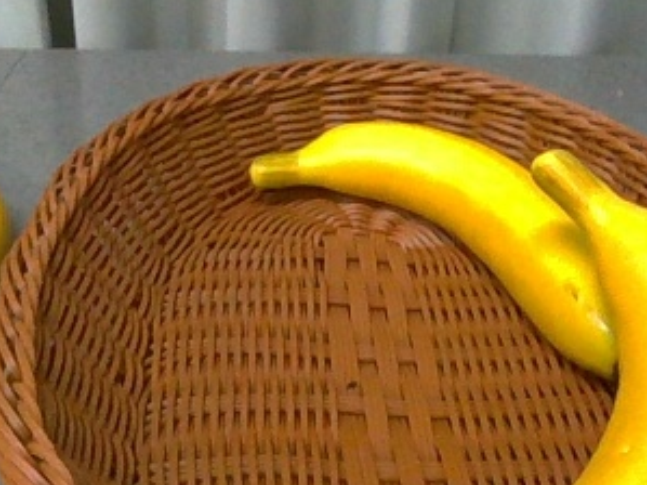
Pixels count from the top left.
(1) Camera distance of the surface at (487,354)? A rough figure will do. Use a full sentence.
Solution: The range from the camera to the surface at (487,354) is 0.34 metres.
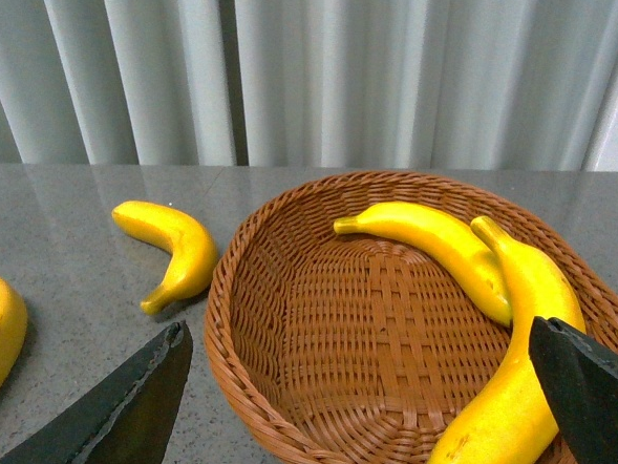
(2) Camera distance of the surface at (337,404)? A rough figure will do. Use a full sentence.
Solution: The range from the camera to the surface at (337,404) is 0.25 metres.
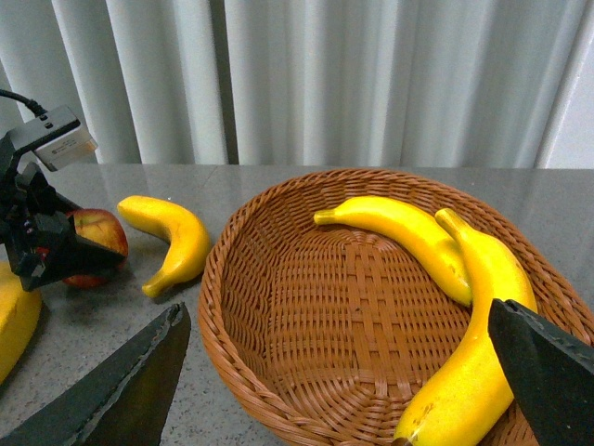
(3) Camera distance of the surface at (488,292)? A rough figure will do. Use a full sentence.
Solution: The range from the camera to the surface at (488,292) is 0.26 metres.
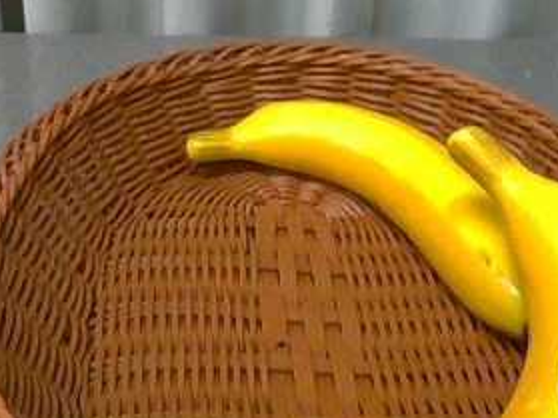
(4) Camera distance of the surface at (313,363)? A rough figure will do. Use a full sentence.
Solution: The range from the camera to the surface at (313,363) is 0.31 metres.
